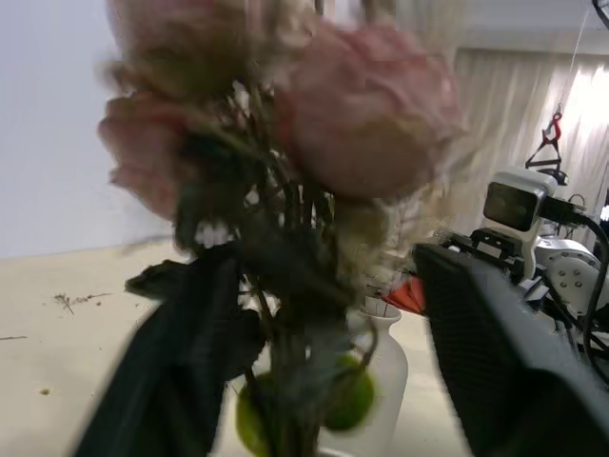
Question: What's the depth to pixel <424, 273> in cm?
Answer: around 9.0 centimeters

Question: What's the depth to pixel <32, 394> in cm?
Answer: around 30.4 centimeters

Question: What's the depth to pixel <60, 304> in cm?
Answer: around 46.0 centimeters

